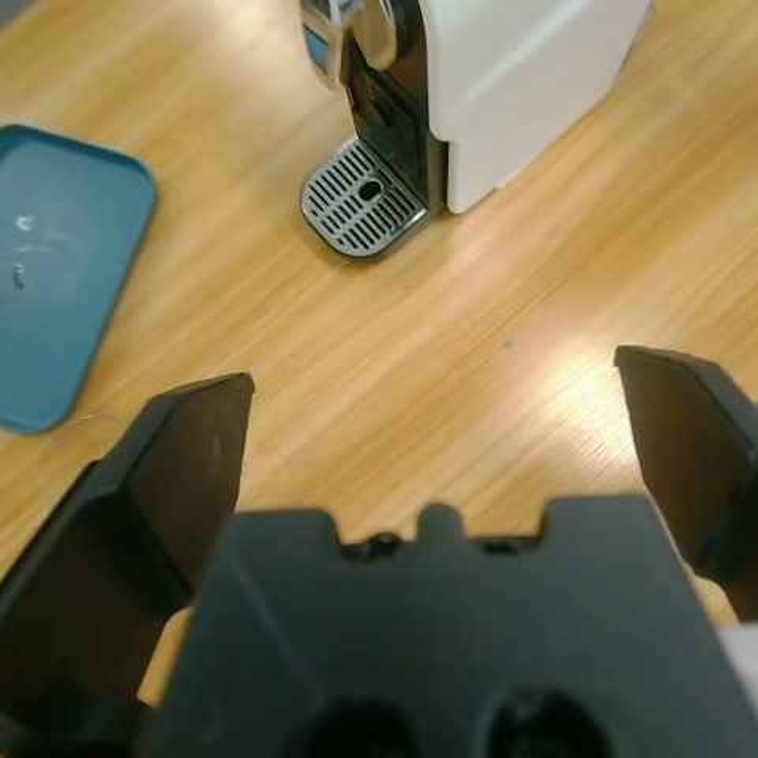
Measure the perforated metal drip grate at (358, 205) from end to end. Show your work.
True span ≈ 8.4 cm
Edges: (321, 167), (394, 243)
Apparent span = √((394 − 321)² + (243 − 167)²) = 105 px
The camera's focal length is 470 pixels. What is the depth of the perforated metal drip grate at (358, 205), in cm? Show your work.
Depth = focal length × true span / apparent span = 470 × 8.4 / 105 = 37.6 cm
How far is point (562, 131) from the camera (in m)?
0.385
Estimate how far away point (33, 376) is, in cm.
37.1
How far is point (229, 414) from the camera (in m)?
0.108
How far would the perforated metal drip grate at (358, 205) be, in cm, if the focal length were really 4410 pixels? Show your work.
Depth = focal length × true span / apparent span = 4410 × 8.4 / 105 = 352.8 cm
